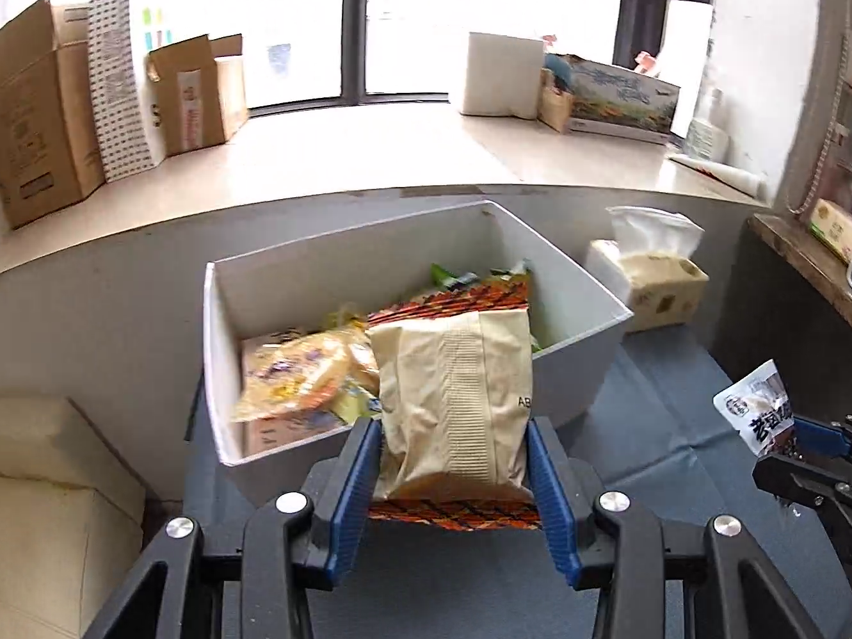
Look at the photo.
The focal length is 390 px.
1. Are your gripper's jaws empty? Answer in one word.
No
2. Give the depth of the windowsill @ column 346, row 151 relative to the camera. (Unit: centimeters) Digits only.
49.1
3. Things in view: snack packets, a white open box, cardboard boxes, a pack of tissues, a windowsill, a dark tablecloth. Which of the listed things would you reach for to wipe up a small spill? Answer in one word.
Tissues
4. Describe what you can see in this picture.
A gripper with blue pads holds a beige packet with patterned red and orange ends in front of a white open box of packaged snacks, with tissues nearby and cardboard boxes on a windowsill behind.
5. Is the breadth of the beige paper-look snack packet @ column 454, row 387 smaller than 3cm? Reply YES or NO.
NO
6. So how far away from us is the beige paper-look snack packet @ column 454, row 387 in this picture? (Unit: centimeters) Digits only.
11.7
